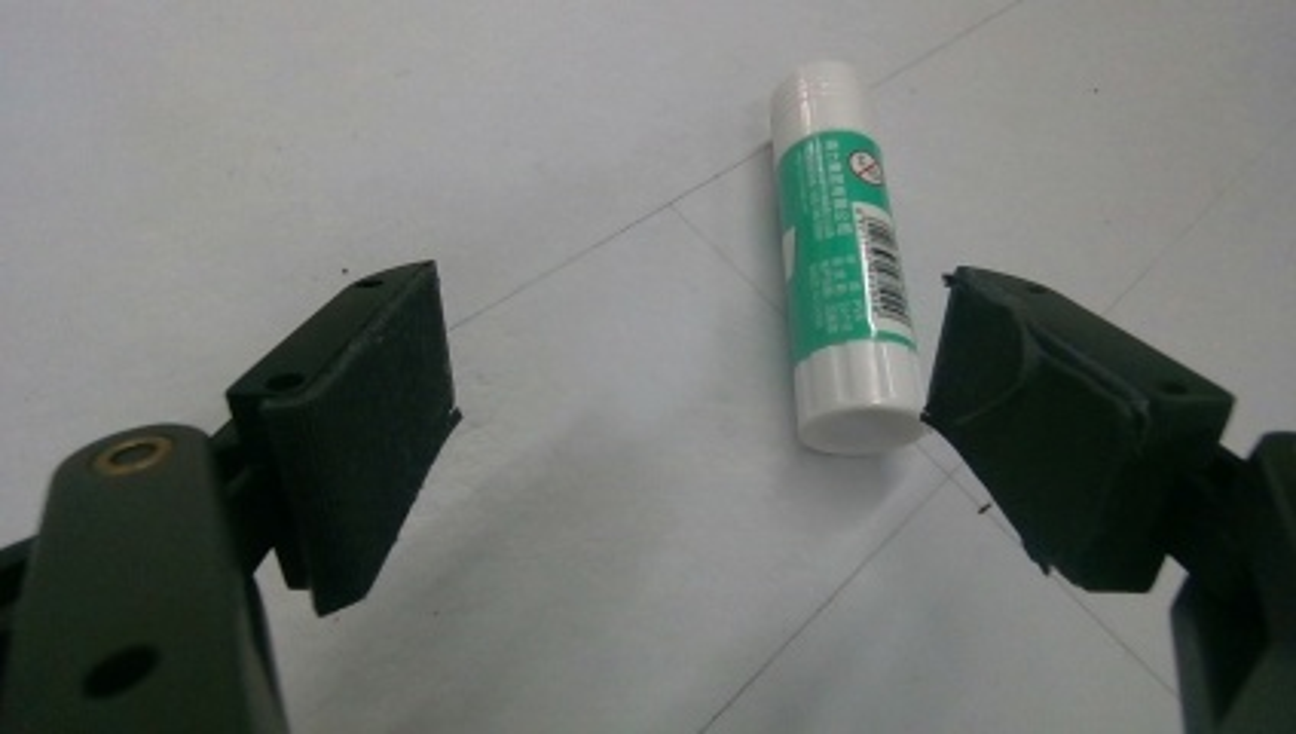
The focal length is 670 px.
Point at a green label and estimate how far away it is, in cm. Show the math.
Pixel: (848, 304)
Edge pixels: (787, 249), (893, 237)
Span in the image = √((893 - 787)² + (249 - 237)²) = 107 px
Actual span ≈ 2.2 cm
Depth = focal length × actual span / span in the image = 670 × 2.2 / 107 = 13.8 cm
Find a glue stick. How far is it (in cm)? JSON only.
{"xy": [857, 377], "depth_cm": 12.4}
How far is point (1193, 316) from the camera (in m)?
0.172
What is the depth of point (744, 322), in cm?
15.6
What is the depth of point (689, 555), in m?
0.129
